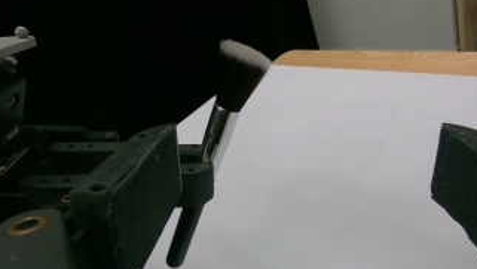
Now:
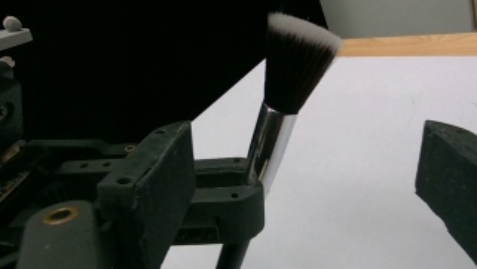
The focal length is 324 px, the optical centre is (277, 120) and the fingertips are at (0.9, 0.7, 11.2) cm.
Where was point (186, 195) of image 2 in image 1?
[170, 200]
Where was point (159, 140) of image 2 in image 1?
[140, 144]
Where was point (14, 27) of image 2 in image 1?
[23, 35]
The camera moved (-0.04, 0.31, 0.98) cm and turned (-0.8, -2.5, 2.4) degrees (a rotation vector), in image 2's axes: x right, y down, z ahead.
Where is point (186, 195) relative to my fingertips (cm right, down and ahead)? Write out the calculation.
Match in image 1: (170, 200)
Lens distortion: small
With the camera's turn undone = (170, 200) rotated by (0.8, 2.5, -2.4) degrees = (189, 198)
Shift in x = 189 - 186 = 3 px, too small to triangulate
Depth by eye: about 9.3 cm
Right of the camera = (x - centre x) * depth / focal length = (186 - 277) * 9.3 / 324 = -2.6 cm
Down from the camera = (y - centre y) * depth / focal length = (195 - 120) * 9.3 / 324 = 2.2 cm
Offset = (right, down, depth) - fingertips = (-2.6, 2.2, 9.3) - (0.9, 0.7, 11.2) = (-3.5, 1.5, -1.9) cm
Between the fingers? maybe
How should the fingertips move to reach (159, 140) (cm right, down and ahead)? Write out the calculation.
Match in image 1: (140, 144)
Lens distortion: small
With the camera's turn undone = (140, 144) rotated by (0.8, 2.5, -2.4) degrees = (158, 144)
Shift in y = 144 - 140 = 4 px, too small to triangulate
Depth by eye: about 8.8 cm
Right of the camera = (x - centre x) * depth / focal length = (159 - 277) * 8.8 / 324 = -3.2 cm
Down from the camera = (y - centre y) * depth / focal length = (140 - 120) * 8.8 / 324 = 0.5 cm
Offset = (right, down, depth) - fingertips = (-3.2, 0.5, 8.8) - (0.9, 0.7, 11.2) = (-4.1, -0.2, -2.4) cm
Between the fingers? maybe
